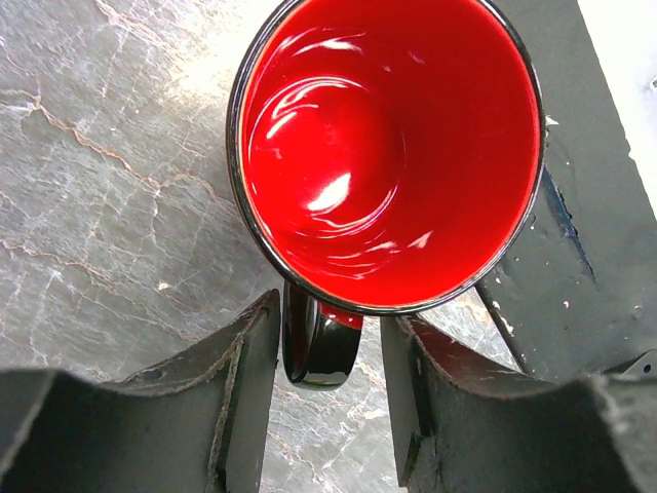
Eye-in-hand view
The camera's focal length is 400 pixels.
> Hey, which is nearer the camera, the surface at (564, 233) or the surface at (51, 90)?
The surface at (51, 90)
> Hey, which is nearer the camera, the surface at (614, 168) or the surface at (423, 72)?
The surface at (423, 72)
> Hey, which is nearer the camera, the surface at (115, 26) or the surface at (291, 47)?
The surface at (291, 47)
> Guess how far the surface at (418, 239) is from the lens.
0.149 m
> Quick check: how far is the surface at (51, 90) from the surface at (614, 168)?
0.276 m
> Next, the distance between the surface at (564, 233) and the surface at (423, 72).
0.142 m
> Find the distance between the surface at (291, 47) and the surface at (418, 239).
0.079 m
